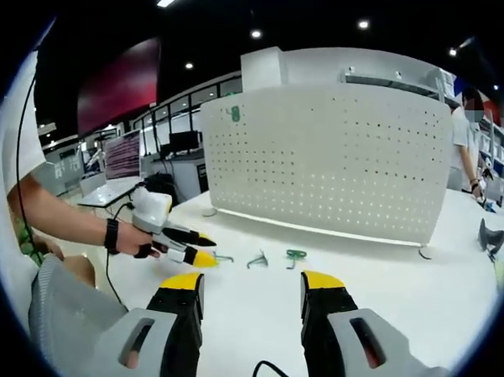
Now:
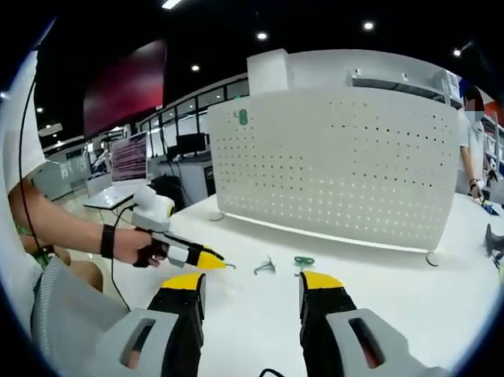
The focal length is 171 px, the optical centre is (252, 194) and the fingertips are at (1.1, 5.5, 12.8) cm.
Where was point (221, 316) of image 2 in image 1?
[216, 308]
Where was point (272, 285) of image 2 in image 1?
[266, 279]
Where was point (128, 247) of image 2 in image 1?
[130, 241]
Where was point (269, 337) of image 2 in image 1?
[265, 331]
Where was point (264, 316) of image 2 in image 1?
[258, 309]
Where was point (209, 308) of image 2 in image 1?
[207, 307]
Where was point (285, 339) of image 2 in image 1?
[281, 334]
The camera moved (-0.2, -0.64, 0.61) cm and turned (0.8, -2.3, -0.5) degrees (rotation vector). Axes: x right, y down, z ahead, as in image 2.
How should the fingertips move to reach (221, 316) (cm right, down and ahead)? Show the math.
Same point in image 1: (216, 308)
Lens distortion: too large to triangulate
Depth by eye ~ 22.6 cm
Right of the camera ~ -5.1 cm
Down from the camera ~ 20.1 cm
Offset = (right, down, depth) - fingertips = (-5.1, 20.1, 22.6) - (1.1, 5.5, 12.8) = (-6.2, 14.6, 9.8) cm
Between the fingers? no
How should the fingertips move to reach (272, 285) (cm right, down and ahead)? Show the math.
Same point in image 1: (266, 279)
Lens distortion: too large to triangulate
Depth by eye ~ 28.7 cm
Right of the camera ~ 3.9 cm
Down from the camera ~ 17.1 cm
Offset = (right, down, depth) - fingertips = (3.9, 17.1, 28.7) - (1.1, 5.5, 12.8) = (2.8, 11.6, 15.9) cm
Between the fingers? no
